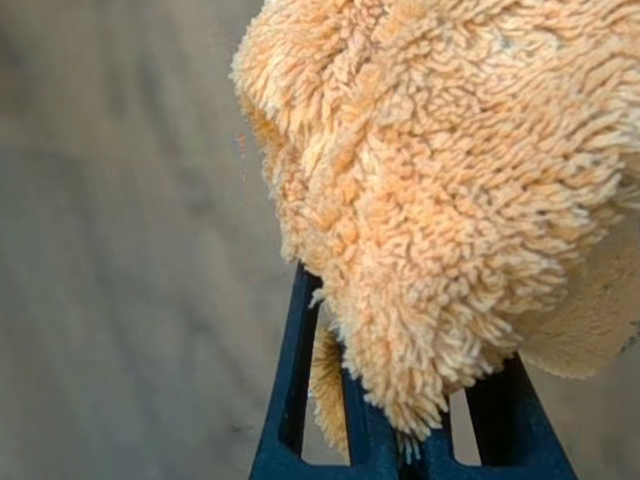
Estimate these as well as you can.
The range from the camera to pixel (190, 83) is 315 mm.
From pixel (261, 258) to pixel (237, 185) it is 37 mm.
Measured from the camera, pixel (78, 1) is 323 mm away.
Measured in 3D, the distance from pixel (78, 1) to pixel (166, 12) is 48 mm.
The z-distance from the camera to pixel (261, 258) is 348 mm.
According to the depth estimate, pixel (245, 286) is 363 mm from the camera.
